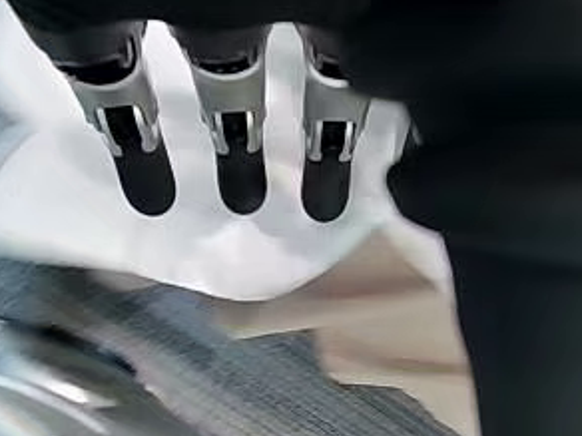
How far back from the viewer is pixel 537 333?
6.9cm

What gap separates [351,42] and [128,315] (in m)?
0.602

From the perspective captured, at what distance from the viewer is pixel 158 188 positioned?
0.178 metres

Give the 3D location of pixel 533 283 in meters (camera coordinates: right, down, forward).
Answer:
(0.027, 0.007, 0.068)

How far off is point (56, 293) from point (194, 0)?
0.582 m

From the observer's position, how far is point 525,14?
53 mm

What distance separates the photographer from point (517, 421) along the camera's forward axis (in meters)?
0.075

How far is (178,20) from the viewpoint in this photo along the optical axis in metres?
0.080

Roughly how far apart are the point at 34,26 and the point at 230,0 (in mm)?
39

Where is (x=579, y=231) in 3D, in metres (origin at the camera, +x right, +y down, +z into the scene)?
(0.028, 0.002, 0.060)

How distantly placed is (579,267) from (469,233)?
0.037ft

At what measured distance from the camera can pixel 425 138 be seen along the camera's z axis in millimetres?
69

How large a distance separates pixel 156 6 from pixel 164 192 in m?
0.105

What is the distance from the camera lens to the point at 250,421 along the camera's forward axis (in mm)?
682

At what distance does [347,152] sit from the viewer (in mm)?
176

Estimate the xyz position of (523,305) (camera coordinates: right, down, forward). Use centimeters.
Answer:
(2.6, 1.0, 6.9)

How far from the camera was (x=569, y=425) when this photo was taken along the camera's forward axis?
7.1 centimetres

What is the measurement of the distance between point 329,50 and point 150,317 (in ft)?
1.814
